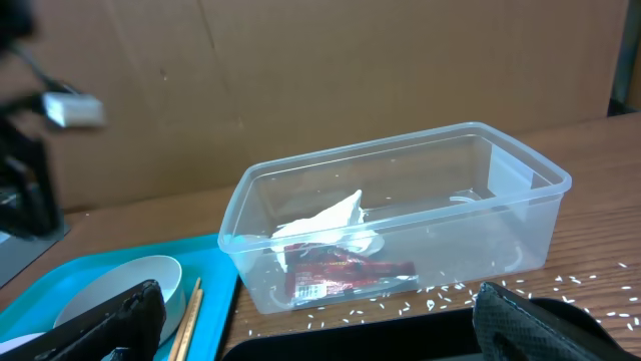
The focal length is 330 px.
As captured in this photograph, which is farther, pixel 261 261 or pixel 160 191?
pixel 160 191

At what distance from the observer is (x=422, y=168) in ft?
1.47

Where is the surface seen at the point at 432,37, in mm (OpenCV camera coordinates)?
(190, -235, 536)

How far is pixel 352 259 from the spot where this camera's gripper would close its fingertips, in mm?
211

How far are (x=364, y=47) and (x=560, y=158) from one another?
356 millimetres

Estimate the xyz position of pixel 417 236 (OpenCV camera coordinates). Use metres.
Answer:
(0.088, 0.050, 0.288)

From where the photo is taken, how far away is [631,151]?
476 mm

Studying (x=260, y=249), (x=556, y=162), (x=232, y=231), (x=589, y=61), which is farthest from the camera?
(x=589, y=61)

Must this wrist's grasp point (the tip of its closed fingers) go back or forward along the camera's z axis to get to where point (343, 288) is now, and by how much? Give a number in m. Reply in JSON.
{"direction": "forward", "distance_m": 0.225}

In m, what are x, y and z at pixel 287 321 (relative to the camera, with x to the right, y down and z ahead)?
(-0.030, 0.142, 0.324)

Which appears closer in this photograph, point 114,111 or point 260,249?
point 260,249

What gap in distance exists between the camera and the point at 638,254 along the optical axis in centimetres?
31.4

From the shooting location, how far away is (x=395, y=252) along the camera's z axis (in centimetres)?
29.7

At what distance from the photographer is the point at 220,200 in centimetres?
61.1

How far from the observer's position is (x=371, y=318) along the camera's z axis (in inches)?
12.13

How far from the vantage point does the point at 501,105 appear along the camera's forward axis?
58.8 cm

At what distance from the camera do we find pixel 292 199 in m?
0.46

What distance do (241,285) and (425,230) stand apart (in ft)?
0.74

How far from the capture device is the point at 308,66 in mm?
558

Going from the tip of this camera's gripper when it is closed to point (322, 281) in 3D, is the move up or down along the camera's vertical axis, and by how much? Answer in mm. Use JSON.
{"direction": "down", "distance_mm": 64}

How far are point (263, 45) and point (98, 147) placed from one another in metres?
0.38

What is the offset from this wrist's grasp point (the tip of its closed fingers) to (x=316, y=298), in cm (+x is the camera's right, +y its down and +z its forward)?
(0.0, 8.5, 23.1)

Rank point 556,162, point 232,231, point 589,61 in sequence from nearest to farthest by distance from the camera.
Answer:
1. point 232,231
2. point 556,162
3. point 589,61

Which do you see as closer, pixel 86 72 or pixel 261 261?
pixel 261 261

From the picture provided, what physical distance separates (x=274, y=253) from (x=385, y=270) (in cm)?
10.6

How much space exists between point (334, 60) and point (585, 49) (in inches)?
16.73

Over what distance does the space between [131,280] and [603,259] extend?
19.76 inches
